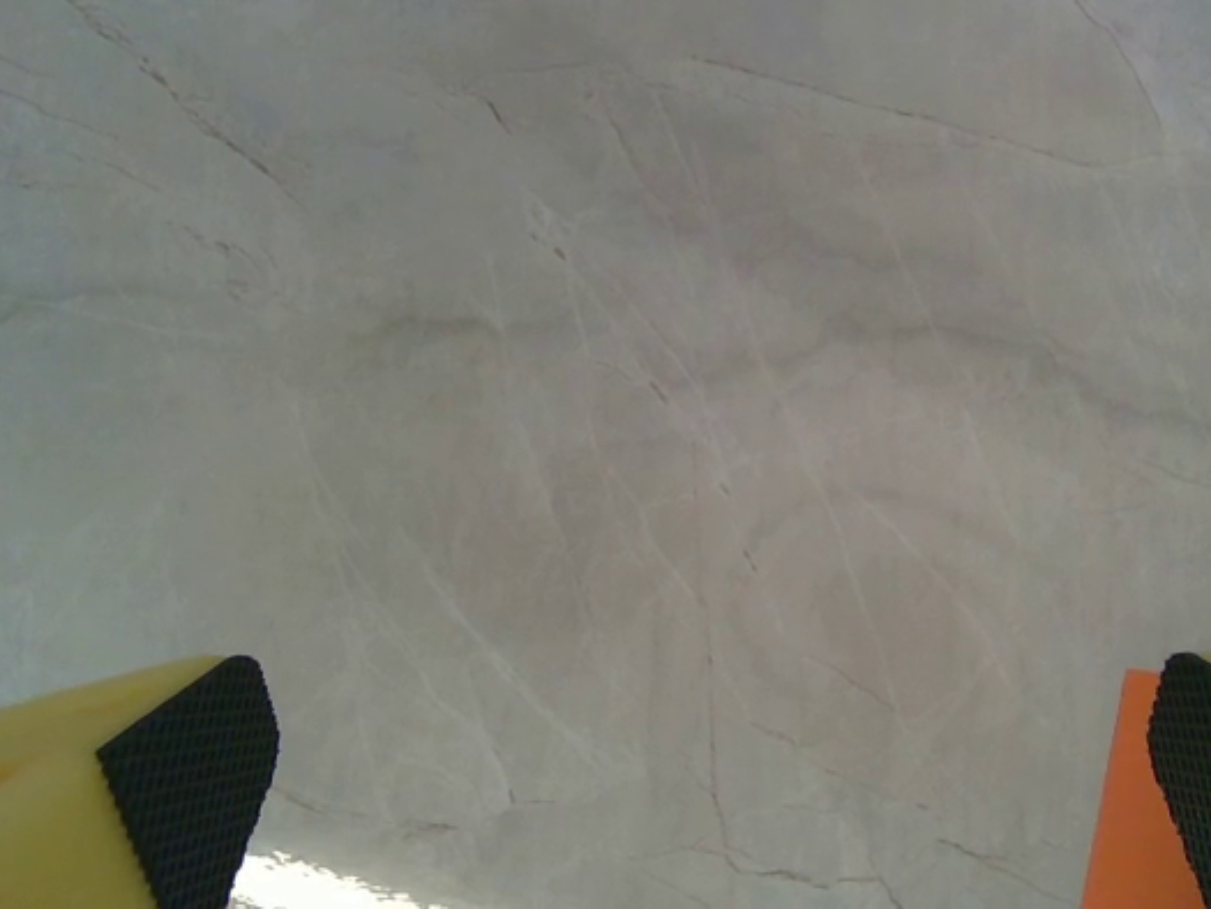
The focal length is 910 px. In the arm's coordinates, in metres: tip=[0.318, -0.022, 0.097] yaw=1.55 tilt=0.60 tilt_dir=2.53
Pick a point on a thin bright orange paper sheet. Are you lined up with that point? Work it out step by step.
Thin bright orange paper sheet: at (1138, 864)
Spot straight below the gripper: (552, 561)
Offset right in the image ≈ 0.138 m
Offset up in the image ≈ -0.082 m
Image right, in the arm's axes = (cos(yaw), sin(yaw)) = (cos(1.55), sin(1.55)) = (0.021, 1.000)
Image up, in the arm's axes = (-sin(yaw), cos(yaw)) = (-1.000, 0.021)
Move = offset right * image right + offset up * image up = 0.138 * (0.021, 1.000) + (-0.082) * (-1.000, 0.021) = (0.085, 0.136) m
New position = tip + move = (0.318, -0.022) + (0.085, 0.136) = (0.403, 0.114) m
Distance to move = sqrt(0.085^2 + 0.136^2) = 0.160 m
Lined up (within 0.02 m)? 0.160 >= 0.02, so no
